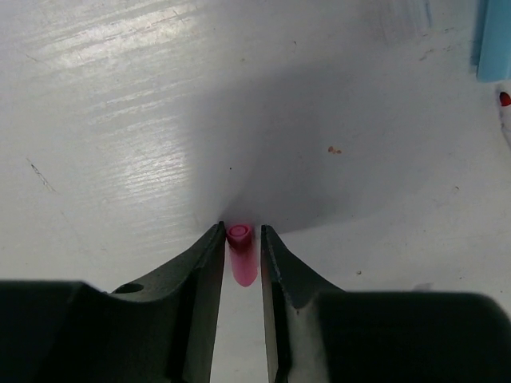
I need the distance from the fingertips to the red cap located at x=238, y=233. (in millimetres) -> About 3 mm straight-line.
